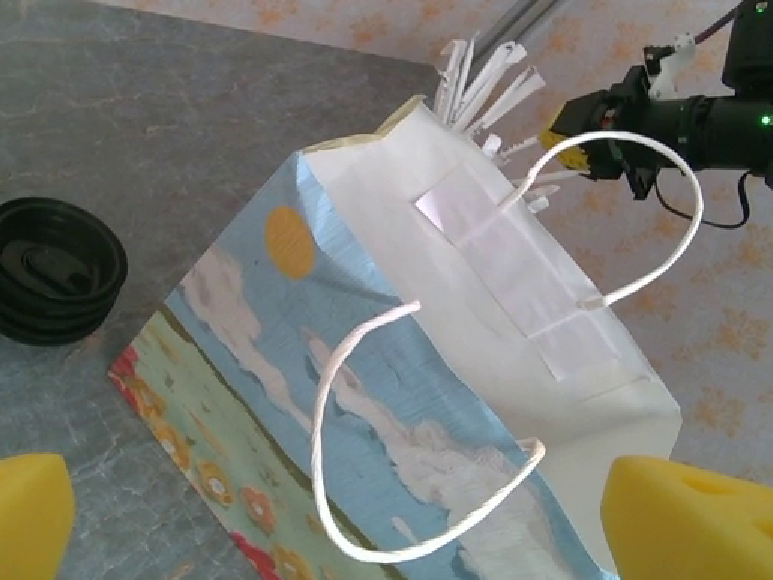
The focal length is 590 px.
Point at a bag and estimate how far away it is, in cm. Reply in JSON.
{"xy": [384, 221], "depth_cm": 34.1}
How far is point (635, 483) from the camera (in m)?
0.085
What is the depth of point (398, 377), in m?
0.234
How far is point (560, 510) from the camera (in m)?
0.217
